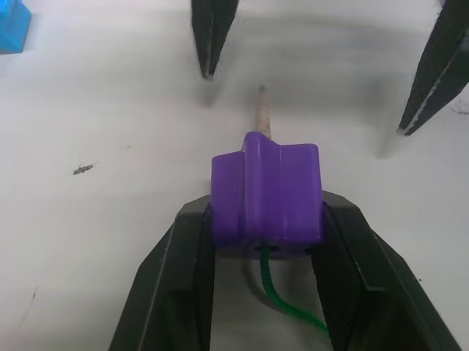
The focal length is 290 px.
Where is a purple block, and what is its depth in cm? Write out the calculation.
Pixel: (265, 198)
Edges: (211, 189), (322, 191)
Apparent size = √((322 − 211)² + (191 − 189)²) = 111 px
Actual size ≈ 3.1 cm
Depth = focal length × actual size ÷ apparent size = 290 × 3.1 ÷ 111 = 8.1 cm
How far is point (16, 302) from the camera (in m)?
0.091
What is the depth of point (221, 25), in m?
0.105
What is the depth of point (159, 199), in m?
0.106
